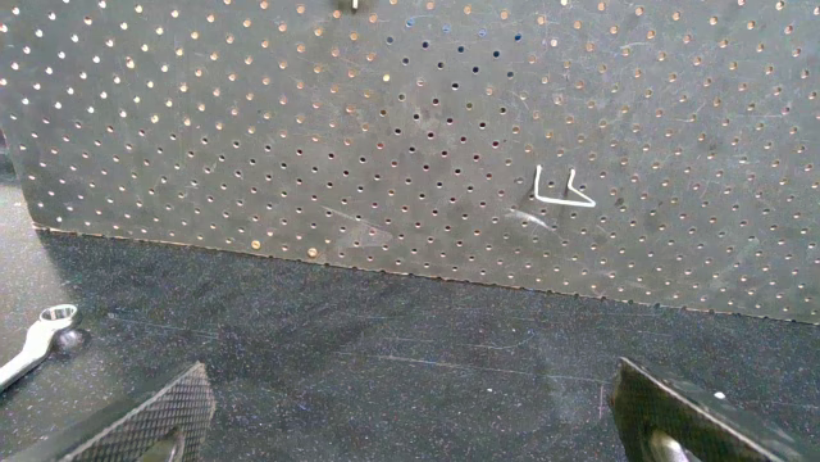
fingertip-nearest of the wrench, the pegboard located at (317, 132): the pegboard
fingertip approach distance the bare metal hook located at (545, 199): 26.1 centimetres
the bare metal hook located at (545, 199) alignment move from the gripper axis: 10.4 centimetres right / 5.7 centimetres down
